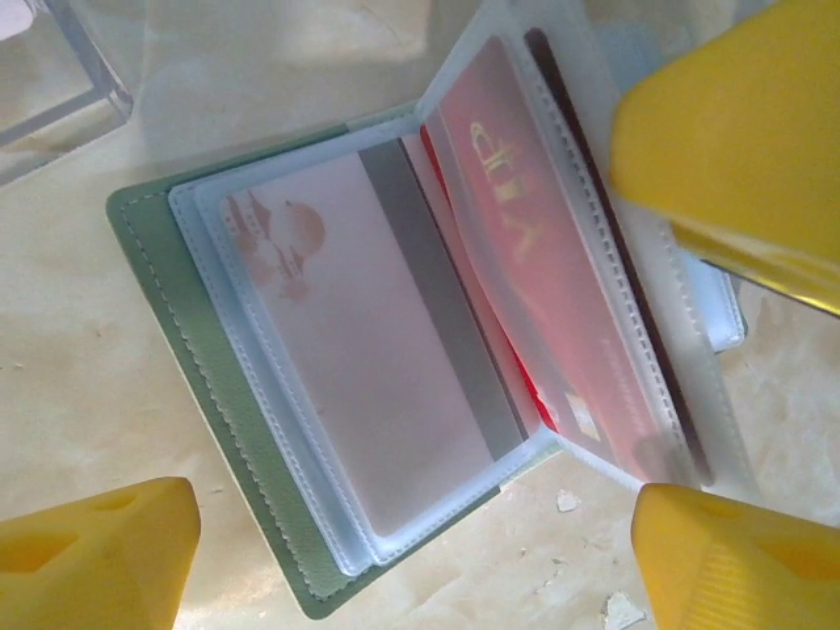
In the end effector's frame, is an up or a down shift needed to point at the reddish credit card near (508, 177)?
It's up.

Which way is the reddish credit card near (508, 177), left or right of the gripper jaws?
From what I can see, right.

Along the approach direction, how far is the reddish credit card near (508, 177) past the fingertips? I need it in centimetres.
Approximately 3.2 centimetres.

